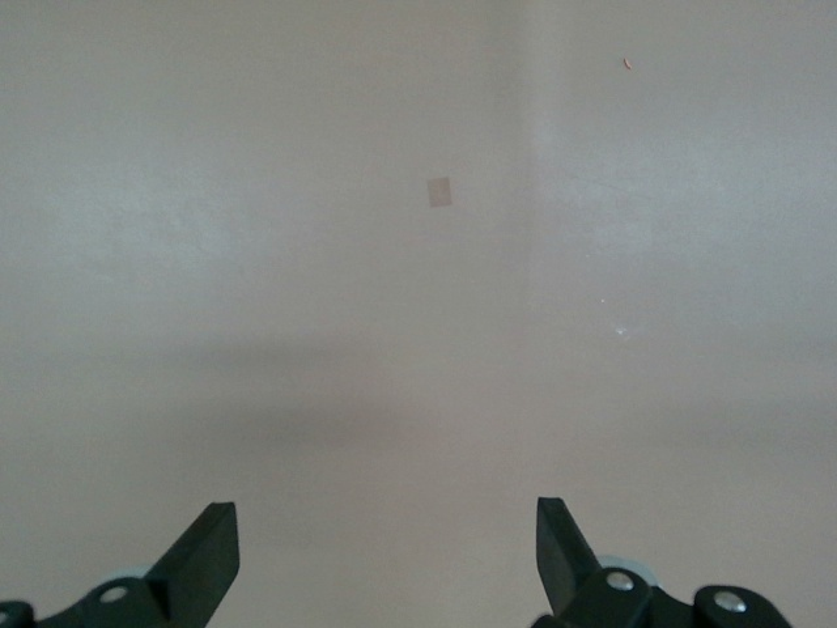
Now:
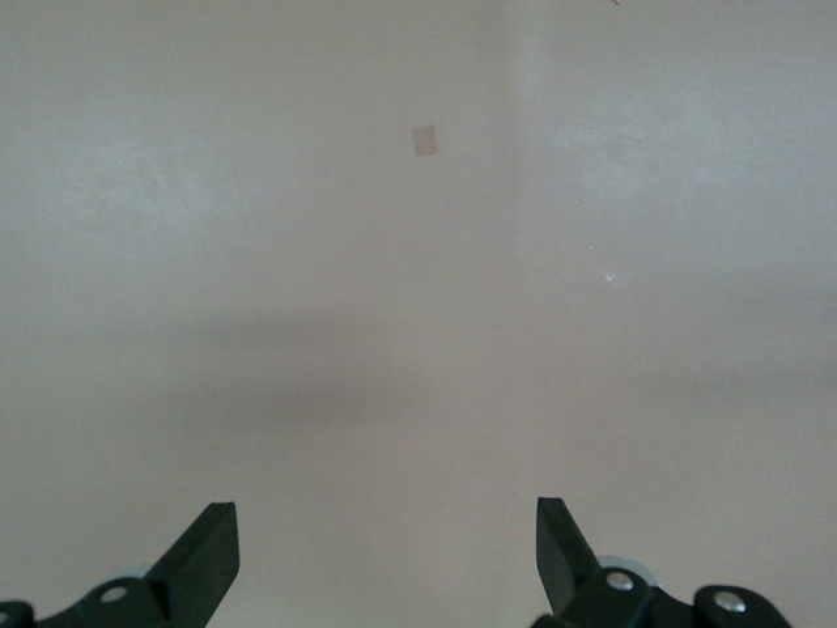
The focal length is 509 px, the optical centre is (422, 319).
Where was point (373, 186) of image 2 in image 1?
[386, 235]
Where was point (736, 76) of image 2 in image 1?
[745, 139]
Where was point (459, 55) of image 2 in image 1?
[475, 112]
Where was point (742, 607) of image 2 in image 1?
on the gripper
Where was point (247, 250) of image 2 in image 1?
[258, 294]
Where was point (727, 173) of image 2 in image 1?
[737, 231]
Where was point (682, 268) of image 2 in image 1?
[692, 324]
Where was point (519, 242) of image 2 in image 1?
[531, 294]
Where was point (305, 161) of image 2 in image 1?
[320, 209]
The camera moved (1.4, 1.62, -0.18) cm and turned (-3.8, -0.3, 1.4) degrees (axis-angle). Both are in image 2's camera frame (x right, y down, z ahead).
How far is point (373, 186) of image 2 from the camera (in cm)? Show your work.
Match in image 1: (386, 235)
Lens distortion: small
With the camera's turn undone = (386, 235) rotated by (3.8, 0.3, -1.4) degrees = (386, 201)
Parallax in y = 201 - 186 = 15 px
Pixels from centre = 201 - 319 = -118 px
Depth = (focal length * move down - pixels from centre * move ahead) / parallax = (509 * 1.62 - (-118) * (-0.18)) / 15 = (824.58 - 21.24) / 15 = 803.34 / 15 = 53.6 cm
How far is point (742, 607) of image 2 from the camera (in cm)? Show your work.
Match in image 1: it moves with the camera, so can't triangulate
Depth: about 9.1 cm
